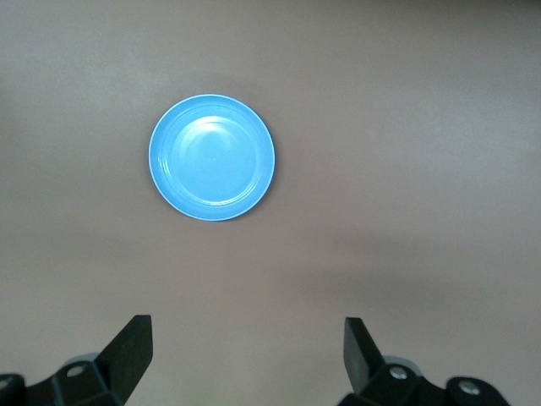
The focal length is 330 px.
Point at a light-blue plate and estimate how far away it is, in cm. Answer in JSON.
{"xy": [211, 150], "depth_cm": 53.1}
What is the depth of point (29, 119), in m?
0.518
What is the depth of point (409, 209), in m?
0.561
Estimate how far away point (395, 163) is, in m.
0.548
